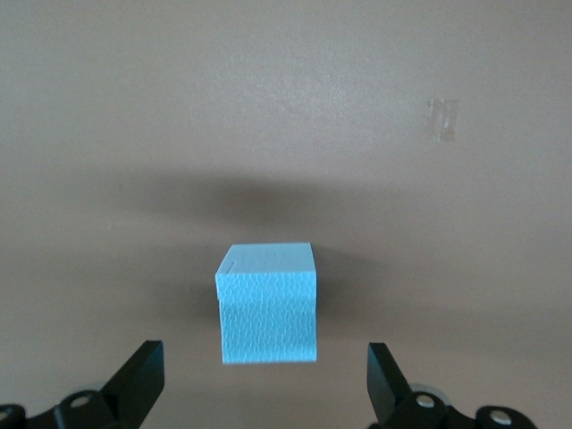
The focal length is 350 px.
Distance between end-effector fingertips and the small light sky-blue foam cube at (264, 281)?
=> It's 0.048 m.
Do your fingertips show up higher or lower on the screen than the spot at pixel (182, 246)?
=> In the picture, the fingertips appear lower than the spot at pixel (182, 246).
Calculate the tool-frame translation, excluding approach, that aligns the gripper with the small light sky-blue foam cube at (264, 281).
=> Move the gripper 0.004 m to the left and 0.022 m up.
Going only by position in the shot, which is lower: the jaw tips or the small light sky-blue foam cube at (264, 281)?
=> The jaw tips are lower in the shot.
